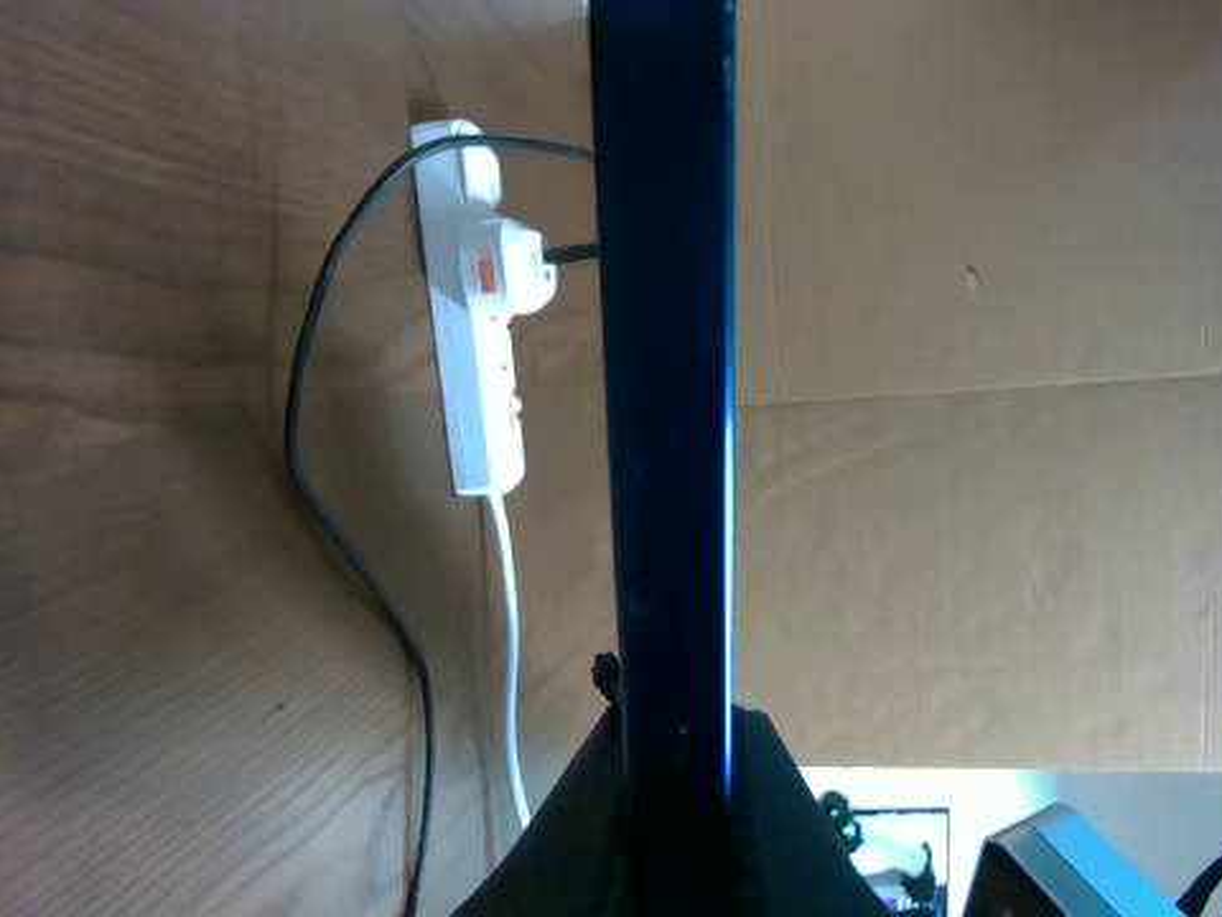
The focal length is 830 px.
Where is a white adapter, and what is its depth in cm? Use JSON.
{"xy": [490, 271], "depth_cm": 43.4}
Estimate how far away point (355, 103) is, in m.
0.39
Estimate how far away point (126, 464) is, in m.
0.25
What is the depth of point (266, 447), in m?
0.31
